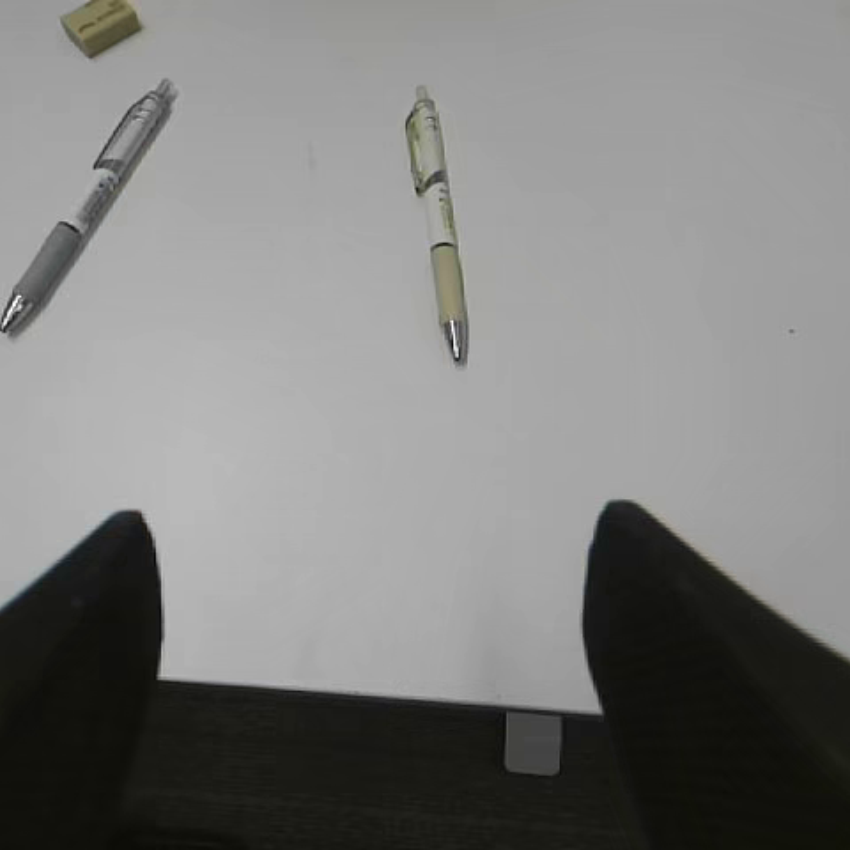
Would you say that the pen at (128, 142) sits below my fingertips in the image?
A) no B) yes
A) no
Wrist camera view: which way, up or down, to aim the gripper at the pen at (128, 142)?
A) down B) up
B) up
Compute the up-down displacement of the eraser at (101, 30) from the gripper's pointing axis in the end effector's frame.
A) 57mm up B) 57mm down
A) 57mm up
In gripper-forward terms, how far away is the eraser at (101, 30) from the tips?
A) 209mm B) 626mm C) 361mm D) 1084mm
C) 361mm
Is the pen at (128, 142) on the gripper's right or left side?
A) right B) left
B) left
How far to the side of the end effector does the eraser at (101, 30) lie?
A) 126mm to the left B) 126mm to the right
A) 126mm to the left
